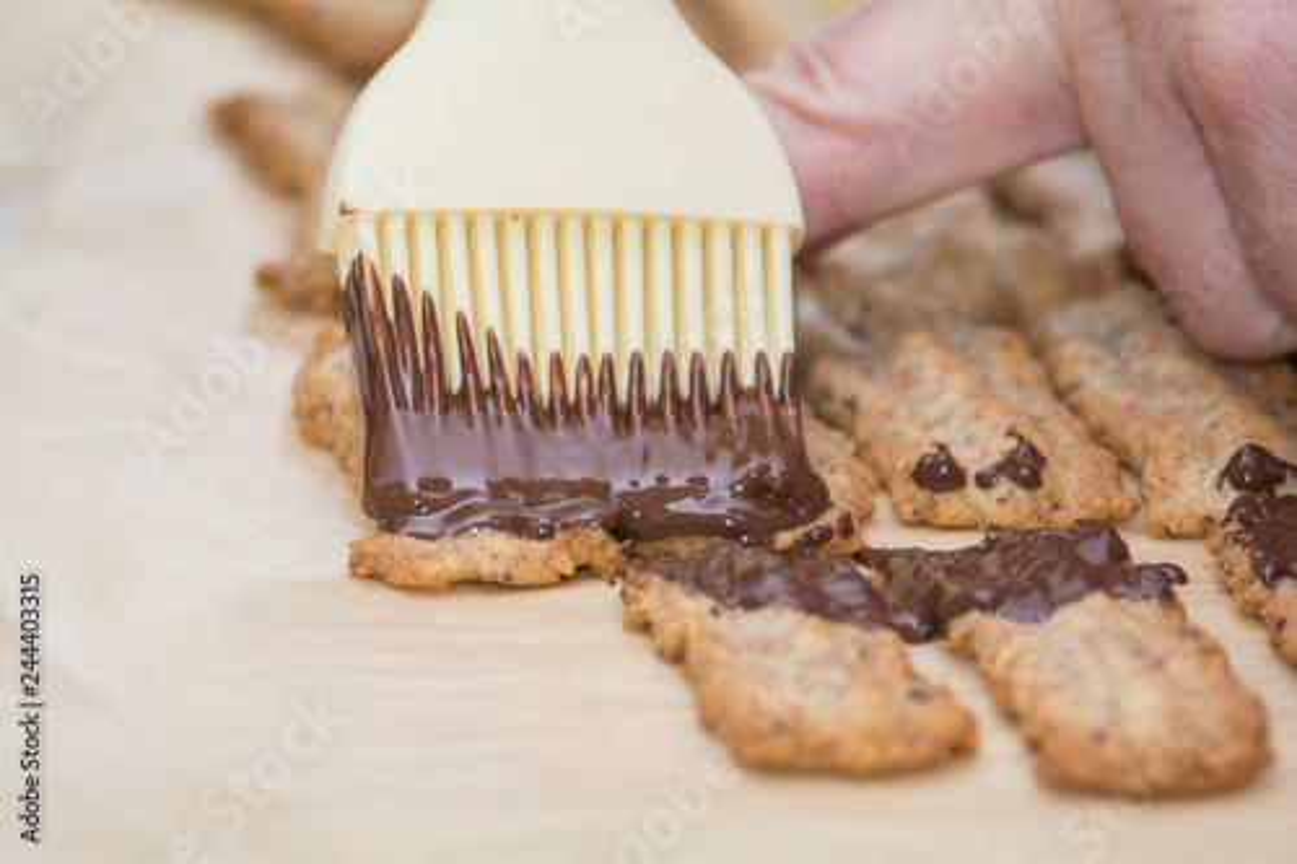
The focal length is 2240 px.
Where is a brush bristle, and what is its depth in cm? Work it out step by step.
Pixel: (590, 286)
Opposite edges: (341, 260), (792, 312)
Size in the image = sqrt((792 - 341)^2 + (312 - 260)^2) = 454 px
Real size: about 4.0 cm
Distance from the camera = focal length * real size / size in the image = 2240 * 4.0 / 454 = 19.7 cm
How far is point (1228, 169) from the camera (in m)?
0.211
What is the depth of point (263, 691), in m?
0.174
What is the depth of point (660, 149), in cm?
19.7
